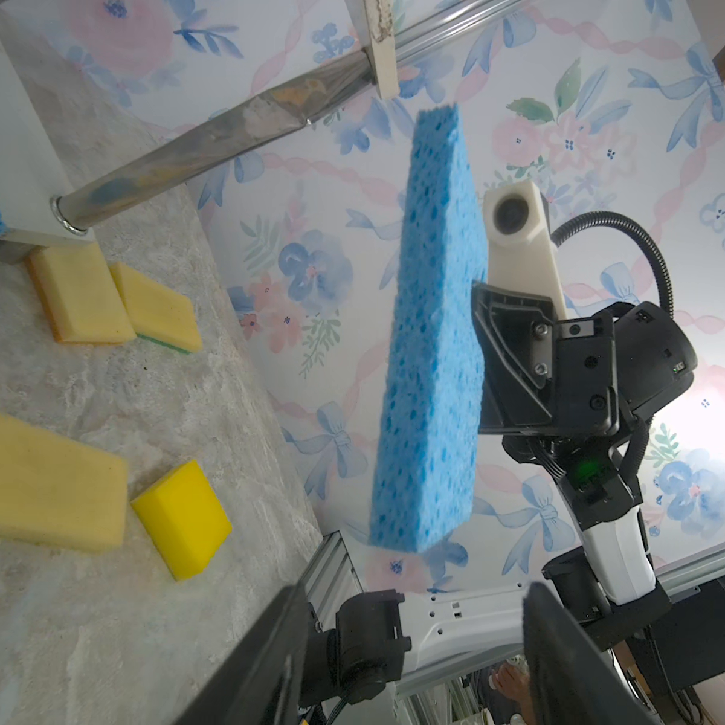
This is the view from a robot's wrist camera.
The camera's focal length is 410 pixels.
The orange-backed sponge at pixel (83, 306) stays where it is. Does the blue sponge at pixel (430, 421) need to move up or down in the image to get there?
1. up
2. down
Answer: 1. up
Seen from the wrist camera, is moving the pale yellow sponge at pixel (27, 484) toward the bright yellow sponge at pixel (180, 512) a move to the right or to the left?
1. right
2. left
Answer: 1. right
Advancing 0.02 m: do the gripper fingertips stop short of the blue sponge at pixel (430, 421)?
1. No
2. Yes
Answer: 2. Yes
